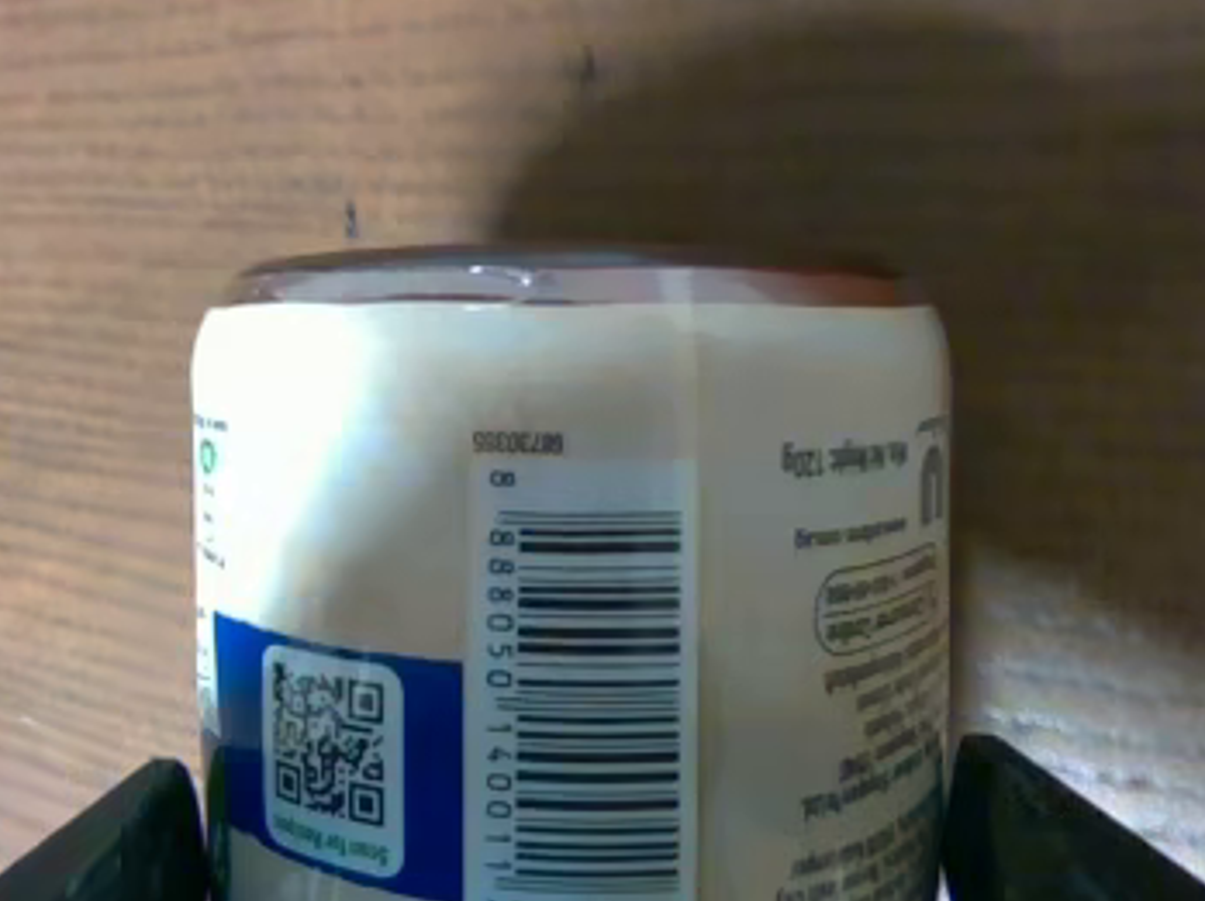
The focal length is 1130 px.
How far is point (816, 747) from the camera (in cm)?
8.2
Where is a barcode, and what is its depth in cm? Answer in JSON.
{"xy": [581, 716], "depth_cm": 7.7}
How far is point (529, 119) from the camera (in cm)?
14.0
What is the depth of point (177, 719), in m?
0.17
